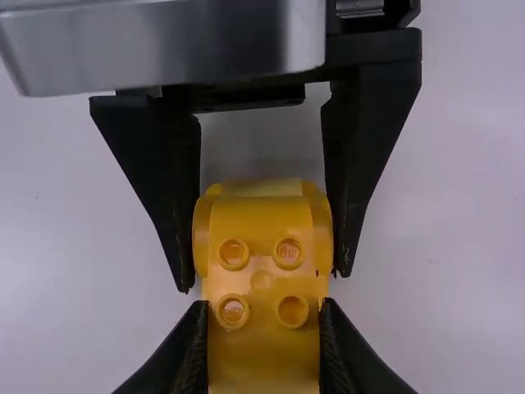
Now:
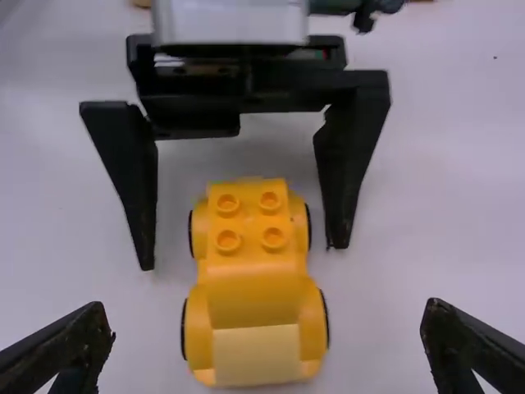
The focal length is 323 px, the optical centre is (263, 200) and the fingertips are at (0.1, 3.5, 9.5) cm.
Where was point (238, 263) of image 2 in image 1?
[247, 342]
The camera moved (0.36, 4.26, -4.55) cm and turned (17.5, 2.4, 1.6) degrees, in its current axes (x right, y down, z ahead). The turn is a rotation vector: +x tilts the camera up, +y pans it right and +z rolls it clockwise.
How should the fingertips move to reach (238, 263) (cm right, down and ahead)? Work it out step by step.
In image 1: (247, 342)
Lens distortion: small
Without the rotation = (247, 342) rotated by (-17.5, -2.4, -1.6) degrees = (235, 485)
Disparity in y = 485 - 263 = 222 px
Pixels from centre = 485 - 200 = 285 px
Depth = (focal length * move down - pixels from centre * move ahead) / disparity = (323 * 4.26 - 285 * (-4.55)) / 222 = (1375.98 - (-1296.75)) / 222 = 2672.73 / 222 = 12.0 cm
Right of the camera = (x - centre x) * depth / focal length = (238 - 263) * 12.0 / 323 = -0.9 cm
Down from the camera = (y - centre y) * depth / focal length = (263 - 200) * 12.0 / 323 = 2.3 cm
From the fingertips = (right, down, depth) - fingertips = (-0.9, 2.3, 12.0) - (0.1, 3.5, 9.5) = (-1.0, -1.2, 2.5) cm
Would closing now pinch that exact spot? no
